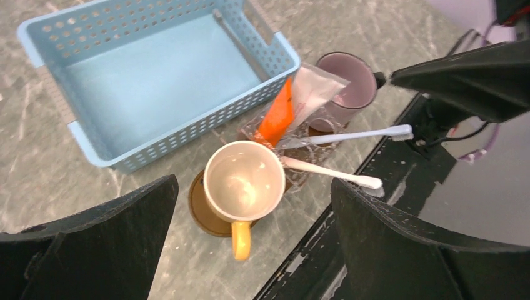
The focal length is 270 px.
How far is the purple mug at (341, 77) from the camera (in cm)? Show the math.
True span ≈ 8.8 cm
Edge pixels: (322, 57), (367, 105)
Span in pixels = √((367 - 322)² + (105 - 57)²) = 66 px
Depth = focal length × true span / span in pixels = 270 × 8.8 / 66 = 36.0 cm
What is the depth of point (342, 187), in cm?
13.0
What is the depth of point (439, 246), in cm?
6.0
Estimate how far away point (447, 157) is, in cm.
49.0
